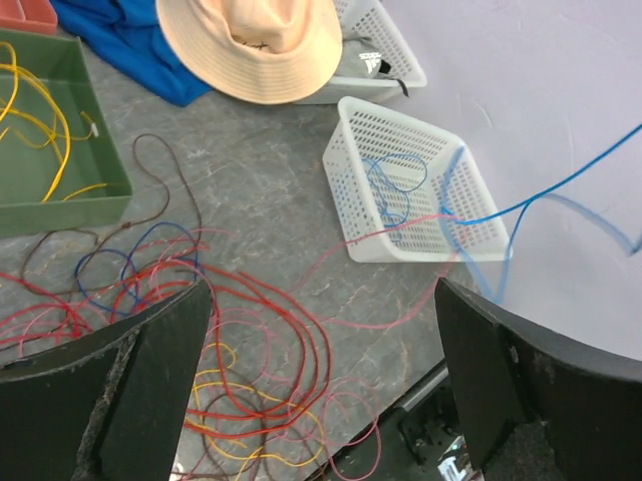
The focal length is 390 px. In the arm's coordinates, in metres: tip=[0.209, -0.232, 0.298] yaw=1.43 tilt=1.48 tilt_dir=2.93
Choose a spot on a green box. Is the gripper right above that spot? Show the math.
Green box: at (54, 59)
Going straight down, the gripper lands at: (133, 408)
Offset right in the image ≈ -0.169 m
Offset up in the image ≈ 0.314 m
Image right, in the arm's axes = (cos(yaw), sin(yaw)) = (cos(1.43), sin(1.43)) = (0.140, 0.990)
Image up, in the arm's axes = (-sin(yaw), cos(yaw)) = (-0.990, 0.140)
Move = offset right × image right + offset up × image up = -0.169 × (0.140, 0.990) + 0.314 × (-0.990, 0.140) = (-0.335, -0.123) m
Target = tip + move = (0.209, -0.232) + (-0.335, -0.123) = (-0.126, -0.355) m
Length of the move = √((-0.335)² + (-0.123)²) = 0.357 m
Lined up (within 0.02 m)? 0.357 ≥ 0.02, so no
